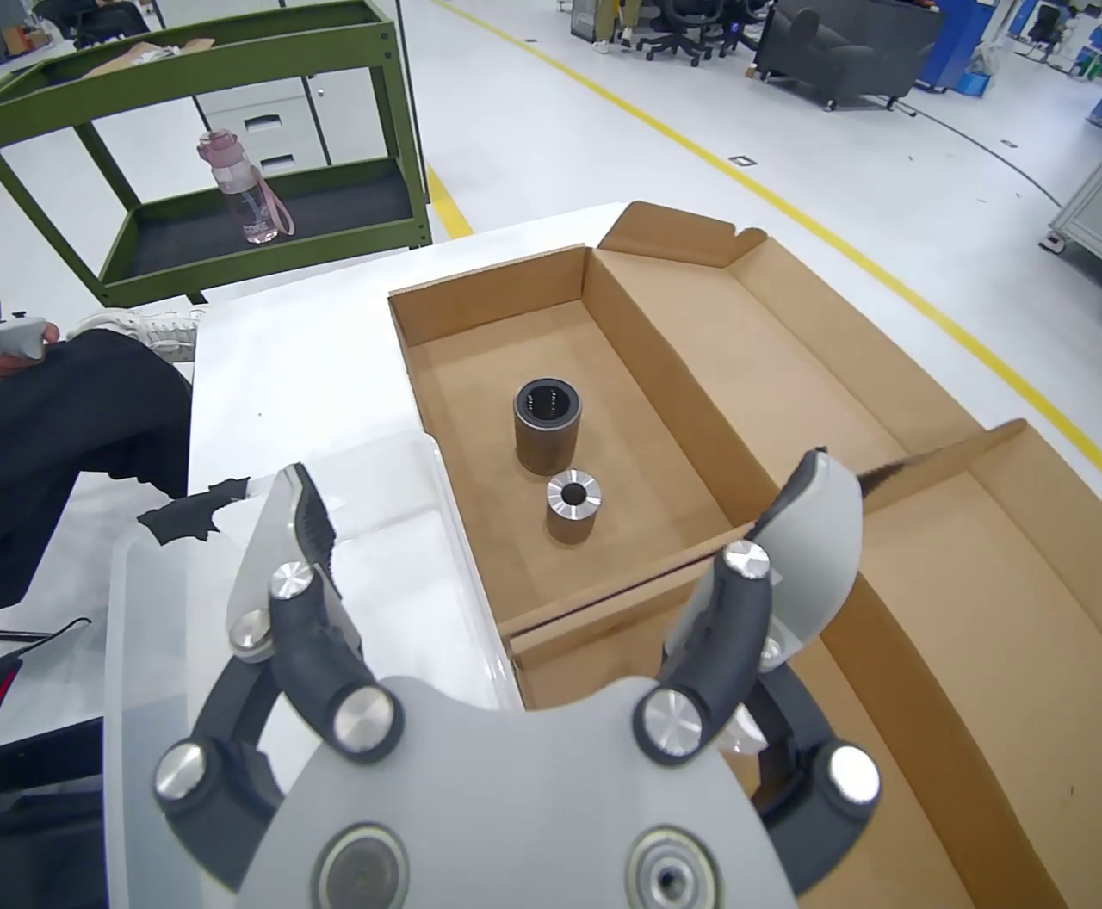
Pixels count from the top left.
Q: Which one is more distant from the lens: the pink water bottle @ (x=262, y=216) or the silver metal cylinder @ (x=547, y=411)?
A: The pink water bottle
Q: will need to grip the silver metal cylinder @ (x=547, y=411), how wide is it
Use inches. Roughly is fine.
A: 2 inches
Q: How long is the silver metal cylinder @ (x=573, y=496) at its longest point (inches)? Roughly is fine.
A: 2 inches
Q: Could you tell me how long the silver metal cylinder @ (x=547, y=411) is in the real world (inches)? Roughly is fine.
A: 3 inches
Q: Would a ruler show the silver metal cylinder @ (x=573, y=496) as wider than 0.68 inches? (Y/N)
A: Y
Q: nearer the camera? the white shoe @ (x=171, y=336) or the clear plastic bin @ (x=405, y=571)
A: The clear plastic bin
